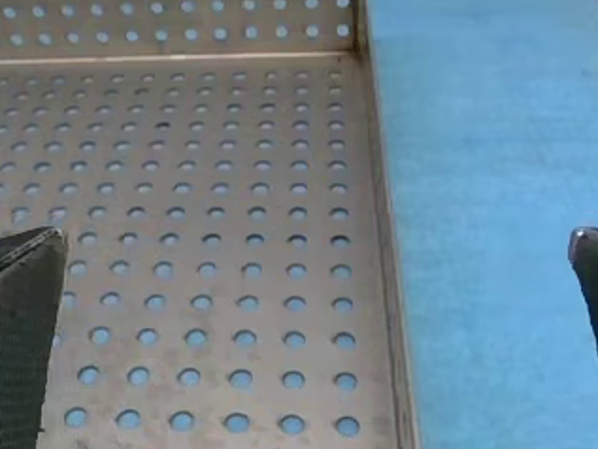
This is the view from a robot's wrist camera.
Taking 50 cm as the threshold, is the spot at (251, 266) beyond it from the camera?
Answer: nope
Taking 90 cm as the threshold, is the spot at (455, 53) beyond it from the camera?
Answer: nope
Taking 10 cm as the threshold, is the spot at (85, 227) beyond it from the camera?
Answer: yep
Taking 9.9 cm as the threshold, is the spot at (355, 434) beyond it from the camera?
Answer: yep
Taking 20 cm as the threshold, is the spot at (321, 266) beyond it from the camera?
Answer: yep
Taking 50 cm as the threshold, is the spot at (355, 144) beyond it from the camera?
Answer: nope
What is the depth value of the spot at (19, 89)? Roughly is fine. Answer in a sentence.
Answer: The spot at (19, 89) sits about 35 cm away.
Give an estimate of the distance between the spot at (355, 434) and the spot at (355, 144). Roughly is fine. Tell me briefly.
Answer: Straight line: 13 cm.
